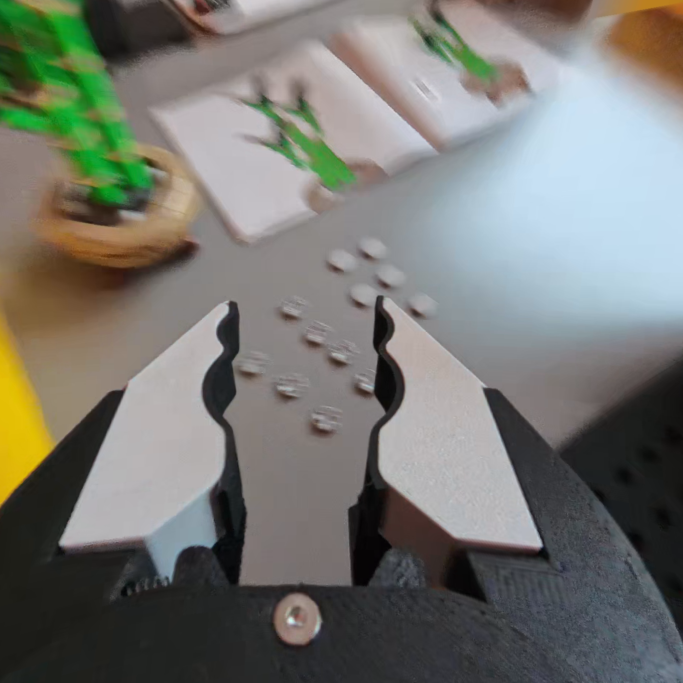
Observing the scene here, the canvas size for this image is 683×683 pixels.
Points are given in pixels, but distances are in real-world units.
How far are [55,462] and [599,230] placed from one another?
1.273 ft

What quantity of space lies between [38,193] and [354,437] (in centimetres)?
32.4

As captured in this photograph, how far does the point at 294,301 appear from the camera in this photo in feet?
0.945

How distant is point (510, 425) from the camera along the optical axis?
0.282 ft

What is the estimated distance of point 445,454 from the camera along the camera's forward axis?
7.8 centimetres

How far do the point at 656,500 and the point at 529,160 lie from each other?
280 mm

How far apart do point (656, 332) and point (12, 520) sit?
0.365m

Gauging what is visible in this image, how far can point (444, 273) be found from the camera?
31.0cm

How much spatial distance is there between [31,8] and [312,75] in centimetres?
27.7

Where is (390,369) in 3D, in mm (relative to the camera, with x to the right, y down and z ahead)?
(12, 7, 102)

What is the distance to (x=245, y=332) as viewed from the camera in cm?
27.6

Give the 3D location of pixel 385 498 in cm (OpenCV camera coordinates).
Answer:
(0.7, 2.8, 7.1)

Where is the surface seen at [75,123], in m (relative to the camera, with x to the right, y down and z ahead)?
(-0.143, -0.116, 0.203)

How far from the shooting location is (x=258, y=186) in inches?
13.09

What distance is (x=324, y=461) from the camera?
0.800 feet

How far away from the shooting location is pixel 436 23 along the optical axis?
448mm

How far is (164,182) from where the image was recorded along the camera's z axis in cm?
25.8
